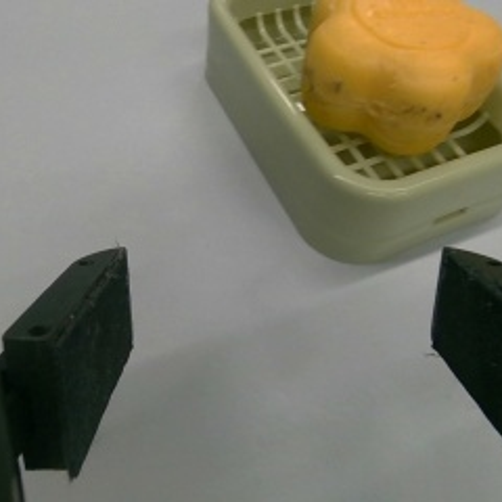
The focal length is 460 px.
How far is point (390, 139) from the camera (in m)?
0.143
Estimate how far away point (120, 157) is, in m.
0.172
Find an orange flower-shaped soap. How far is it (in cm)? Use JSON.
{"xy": [404, 57], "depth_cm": 12.9}
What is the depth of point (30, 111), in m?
0.184
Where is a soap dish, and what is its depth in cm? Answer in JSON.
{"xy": [371, 201], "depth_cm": 12.8}
